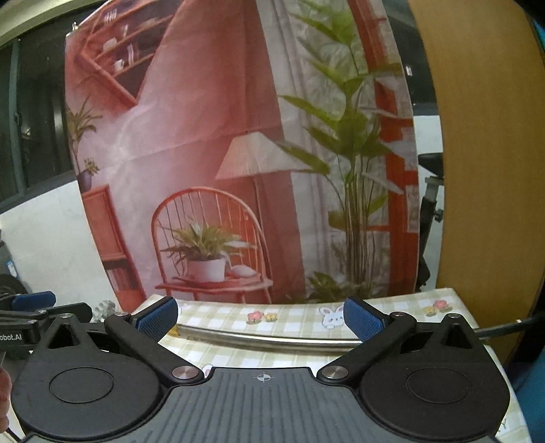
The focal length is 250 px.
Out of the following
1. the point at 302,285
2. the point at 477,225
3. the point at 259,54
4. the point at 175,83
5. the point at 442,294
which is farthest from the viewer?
the point at 302,285

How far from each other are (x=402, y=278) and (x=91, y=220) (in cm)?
119.4

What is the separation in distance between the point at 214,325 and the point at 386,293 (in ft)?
1.85

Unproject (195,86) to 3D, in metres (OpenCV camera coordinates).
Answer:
(-0.202, -0.458, 0.653)

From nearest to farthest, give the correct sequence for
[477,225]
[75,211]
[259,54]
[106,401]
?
[106,401]
[477,225]
[259,54]
[75,211]

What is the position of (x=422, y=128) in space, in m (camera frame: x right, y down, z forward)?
(0.775, -0.532, 0.971)

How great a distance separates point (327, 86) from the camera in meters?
0.60

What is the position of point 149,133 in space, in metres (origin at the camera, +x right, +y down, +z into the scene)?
(-0.373, -0.345, 0.731)

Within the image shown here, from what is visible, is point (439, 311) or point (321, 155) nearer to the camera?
point (439, 311)

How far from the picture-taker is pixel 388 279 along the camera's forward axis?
75.4 cm

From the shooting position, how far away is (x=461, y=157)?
416mm

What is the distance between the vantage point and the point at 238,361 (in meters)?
0.48

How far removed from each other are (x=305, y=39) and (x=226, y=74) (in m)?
0.25

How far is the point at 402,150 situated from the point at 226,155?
0.52 m

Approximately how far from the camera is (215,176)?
2.450 ft

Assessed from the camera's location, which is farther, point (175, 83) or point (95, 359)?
point (175, 83)

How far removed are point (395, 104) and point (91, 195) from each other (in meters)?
1.11

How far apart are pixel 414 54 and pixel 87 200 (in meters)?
1.76

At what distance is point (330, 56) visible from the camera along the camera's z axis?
558 millimetres

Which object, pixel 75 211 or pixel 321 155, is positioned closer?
pixel 321 155

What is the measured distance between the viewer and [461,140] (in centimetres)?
39.8

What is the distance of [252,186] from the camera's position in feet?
2.43

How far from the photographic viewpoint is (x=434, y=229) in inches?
37.66
